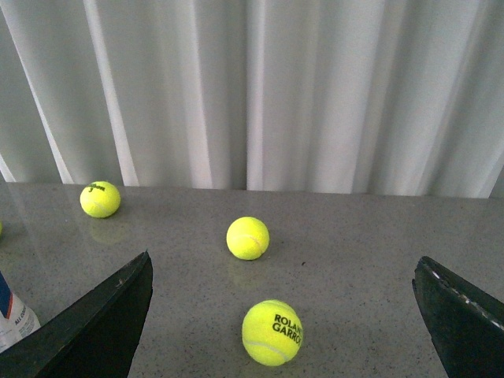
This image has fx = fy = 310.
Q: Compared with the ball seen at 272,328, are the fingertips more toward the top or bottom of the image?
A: Top.
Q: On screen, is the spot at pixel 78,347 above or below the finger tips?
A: Below.
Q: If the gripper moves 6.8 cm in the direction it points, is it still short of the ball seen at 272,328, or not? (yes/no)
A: Yes.
